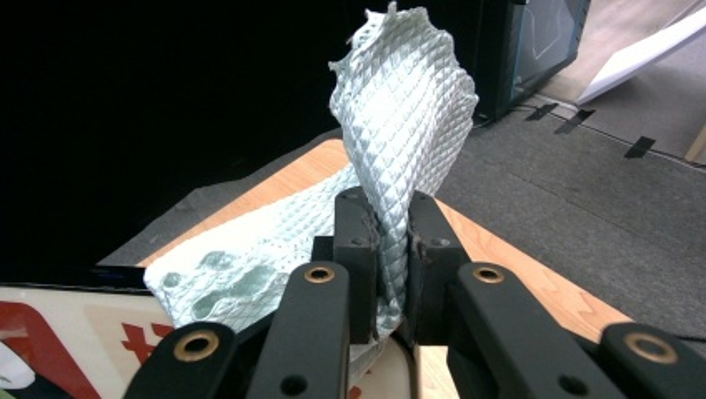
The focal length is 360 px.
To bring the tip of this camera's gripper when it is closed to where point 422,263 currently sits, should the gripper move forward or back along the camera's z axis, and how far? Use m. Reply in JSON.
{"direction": "back", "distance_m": 0.034}

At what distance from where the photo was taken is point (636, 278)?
1017 millimetres

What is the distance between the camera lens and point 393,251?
0.09m

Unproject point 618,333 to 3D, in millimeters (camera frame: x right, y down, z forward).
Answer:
(42, 21, 57)

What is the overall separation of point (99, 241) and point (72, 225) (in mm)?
107

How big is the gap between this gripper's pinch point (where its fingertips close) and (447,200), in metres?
1.28

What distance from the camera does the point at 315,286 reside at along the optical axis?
67mm

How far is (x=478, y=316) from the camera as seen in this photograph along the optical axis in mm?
62

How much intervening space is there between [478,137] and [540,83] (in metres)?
0.41

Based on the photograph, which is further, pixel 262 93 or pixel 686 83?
pixel 686 83

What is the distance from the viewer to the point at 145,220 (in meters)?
1.25

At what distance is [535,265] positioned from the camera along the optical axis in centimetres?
41.2

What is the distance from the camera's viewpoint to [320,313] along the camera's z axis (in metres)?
0.06

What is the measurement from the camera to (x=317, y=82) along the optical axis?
4.348ft

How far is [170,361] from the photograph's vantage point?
0.05 m

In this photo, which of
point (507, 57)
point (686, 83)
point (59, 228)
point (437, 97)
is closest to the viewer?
point (437, 97)

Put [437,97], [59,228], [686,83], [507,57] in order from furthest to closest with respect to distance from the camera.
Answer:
1. [686,83]
2. [507,57]
3. [59,228]
4. [437,97]

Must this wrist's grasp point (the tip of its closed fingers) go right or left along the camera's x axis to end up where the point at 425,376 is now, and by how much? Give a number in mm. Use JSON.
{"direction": "right", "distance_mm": 63}

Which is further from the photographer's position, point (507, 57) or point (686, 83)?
point (686, 83)

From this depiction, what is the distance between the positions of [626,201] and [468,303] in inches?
56.25

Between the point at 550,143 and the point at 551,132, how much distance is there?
0.08 m

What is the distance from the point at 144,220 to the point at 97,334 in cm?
126.2

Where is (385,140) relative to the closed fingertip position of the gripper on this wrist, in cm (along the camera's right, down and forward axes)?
(0.0, -2.2, -1.9)

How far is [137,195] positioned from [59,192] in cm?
20.3

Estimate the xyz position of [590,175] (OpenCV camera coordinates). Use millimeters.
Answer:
(854, -85, 1287)

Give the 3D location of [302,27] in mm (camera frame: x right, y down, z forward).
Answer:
(-162, -562, 1180)

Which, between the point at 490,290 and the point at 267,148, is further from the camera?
the point at 267,148
